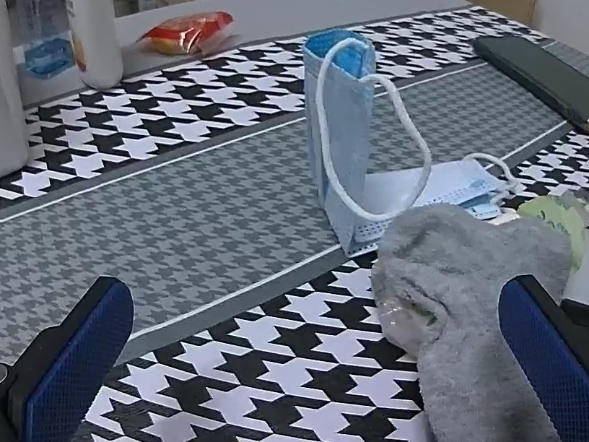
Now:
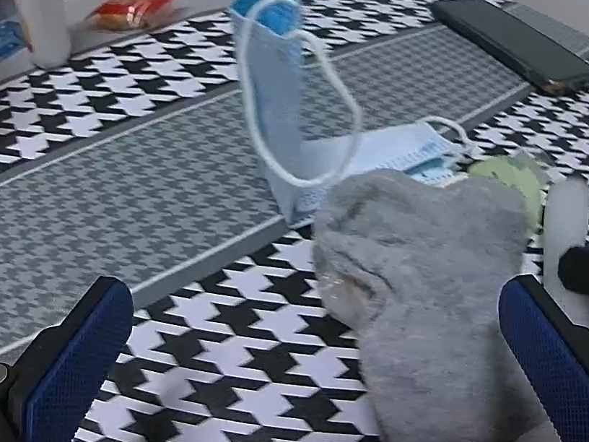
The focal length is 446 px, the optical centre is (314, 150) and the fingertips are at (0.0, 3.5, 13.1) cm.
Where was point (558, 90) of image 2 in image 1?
out of view
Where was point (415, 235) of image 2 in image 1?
[472, 267]
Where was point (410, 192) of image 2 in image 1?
[467, 227]
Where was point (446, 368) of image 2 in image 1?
[495, 389]
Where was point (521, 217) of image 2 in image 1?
[567, 257]
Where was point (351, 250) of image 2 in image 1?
[414, 277]
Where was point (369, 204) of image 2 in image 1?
[433, 235]
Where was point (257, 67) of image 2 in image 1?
[330, 105]
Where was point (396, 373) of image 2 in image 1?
[452, 393]
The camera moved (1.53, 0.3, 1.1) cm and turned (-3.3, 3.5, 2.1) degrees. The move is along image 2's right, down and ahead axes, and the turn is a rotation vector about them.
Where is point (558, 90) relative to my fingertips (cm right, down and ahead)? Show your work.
In image 1: out of view, so can't triangulate
Estimated depth ≈ 29.7 cm
Right of the camera ≈ 18.3 cm
Down from the camera ≈ -4.5 cm
From the fingertips = (right, down, depth) - fingertips = (18.3, -4.5, 29.7) - (0.0, 3.5, 13.1) = (18.3, -8.0, 16.6) cm
Between the fingers? no
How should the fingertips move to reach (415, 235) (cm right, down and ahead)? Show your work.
In image 1: (472, 267)
Lens distortion: too large to triangulate
Estimated depth ≈ 14.7 cm
Right of the camera = (x - centre x) × depth / focal length = (415 - 314) × 14.7 / 446 = 3.3 cm
Down from the camera = (y - centre y) × depth / focal length = (235 - 150) × 14.7 / 446 = 2.8 cm
From the fingertips = (right, down, depth) - fingertips = (3.3, 2.8, 14.7) - (0.0, 3.5, 13.1) = (3.3, -0.7, 1.6) cm
Between the fingers? no
